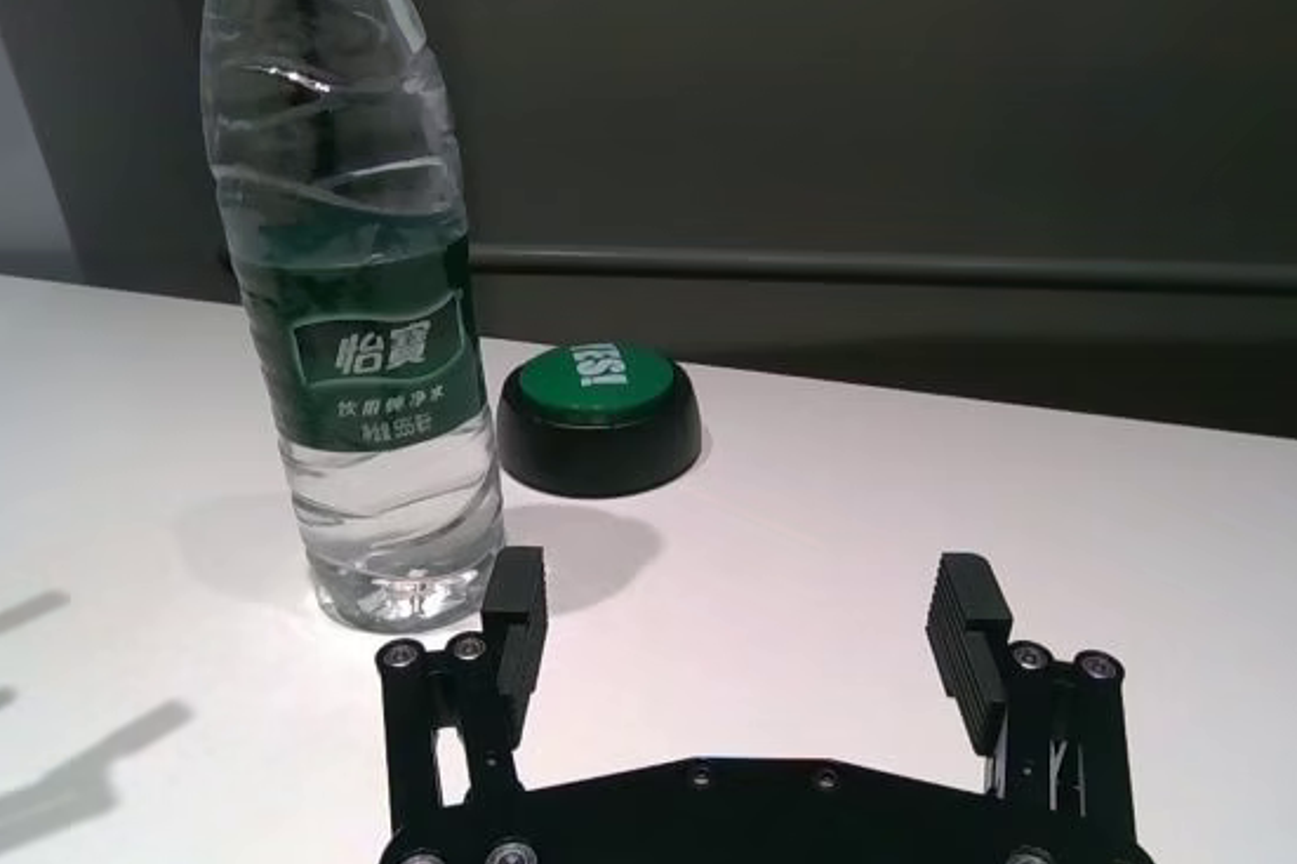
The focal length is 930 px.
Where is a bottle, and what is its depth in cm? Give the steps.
Position in the image: (326, 104)
Endpoints: (238, 276), (466, 228)
Size in the image = √((466 − 238)² + (276 − 228)²) = 233 px
True size ≈ 5.7 cm
Depth = focal length × true size ÷ size in the image = 930 × 5.7 ÷ 233 = 22.8 cm
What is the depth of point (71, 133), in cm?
56.1
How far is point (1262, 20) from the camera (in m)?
0.736
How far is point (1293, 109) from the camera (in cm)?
76.4
